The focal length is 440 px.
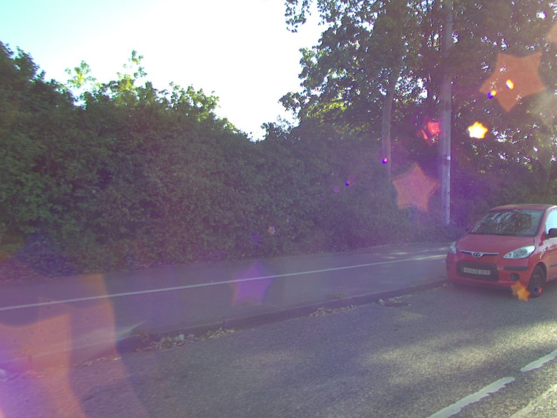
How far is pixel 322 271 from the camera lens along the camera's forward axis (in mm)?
8439

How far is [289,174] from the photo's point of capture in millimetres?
11002

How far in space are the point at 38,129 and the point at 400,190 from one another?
968 centimetres

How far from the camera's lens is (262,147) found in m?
11.6

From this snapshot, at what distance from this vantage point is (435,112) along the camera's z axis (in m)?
17.3

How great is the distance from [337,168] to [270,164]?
8.55 feet

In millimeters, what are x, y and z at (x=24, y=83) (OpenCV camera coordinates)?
(-5584, -2654, 9938)

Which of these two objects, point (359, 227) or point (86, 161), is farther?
point (359, 227)

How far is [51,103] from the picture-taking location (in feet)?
32.6

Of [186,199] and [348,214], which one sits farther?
[348,214]

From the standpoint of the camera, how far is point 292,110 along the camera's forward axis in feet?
42.5

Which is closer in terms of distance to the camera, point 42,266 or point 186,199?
point 42,266

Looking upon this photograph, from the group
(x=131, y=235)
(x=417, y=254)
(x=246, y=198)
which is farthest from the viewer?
(x=417, y=254)

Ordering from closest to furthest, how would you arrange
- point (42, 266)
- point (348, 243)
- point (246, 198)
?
point (42, 266), point (246, 198), point (348, 243)

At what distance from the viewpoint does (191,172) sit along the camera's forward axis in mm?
9052

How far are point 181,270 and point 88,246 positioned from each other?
5.36 feet

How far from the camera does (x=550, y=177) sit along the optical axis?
85.8ft

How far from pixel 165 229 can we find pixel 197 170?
1394mm

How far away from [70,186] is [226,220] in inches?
119

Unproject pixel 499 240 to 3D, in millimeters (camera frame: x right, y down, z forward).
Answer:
(3812, 521, 7347)

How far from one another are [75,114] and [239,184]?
3.60 metres

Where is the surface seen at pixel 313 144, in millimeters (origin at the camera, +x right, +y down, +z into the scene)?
(1084, -1894, 13294)

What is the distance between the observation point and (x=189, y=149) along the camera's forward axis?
30.7ft
